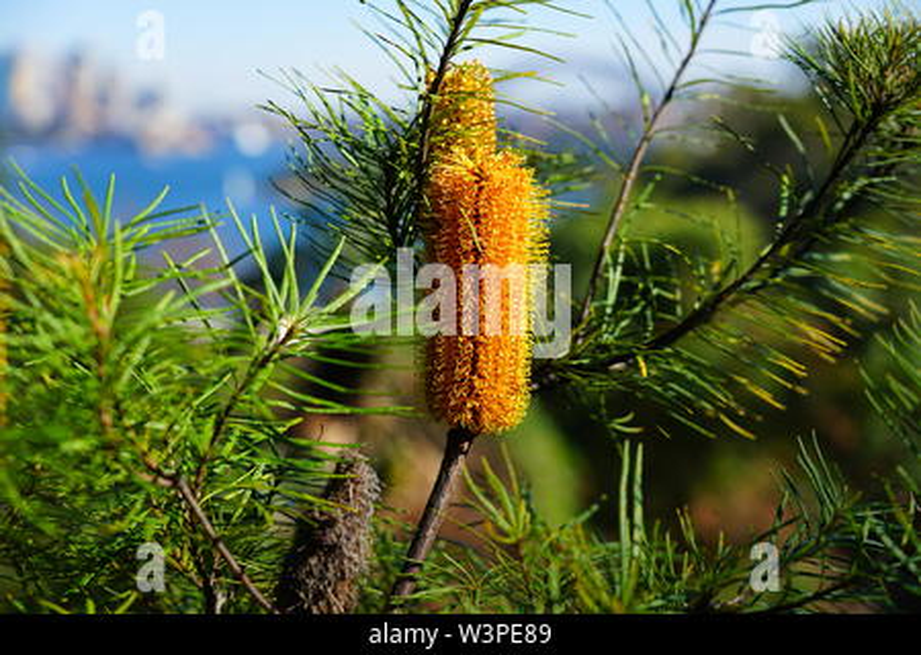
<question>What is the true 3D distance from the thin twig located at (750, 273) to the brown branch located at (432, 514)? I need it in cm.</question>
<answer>22.8 centimetres.</answer>
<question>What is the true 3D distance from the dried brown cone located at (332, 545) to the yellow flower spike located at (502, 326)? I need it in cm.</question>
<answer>14.4 centimetres.</answer>
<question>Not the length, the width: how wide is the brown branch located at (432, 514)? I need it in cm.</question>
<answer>1.2 centimetres.</answer>
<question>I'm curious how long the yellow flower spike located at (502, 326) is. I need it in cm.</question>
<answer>14.9 centimetres.</answer>
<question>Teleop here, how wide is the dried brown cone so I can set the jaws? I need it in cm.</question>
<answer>4.0 centimetres.</answer>
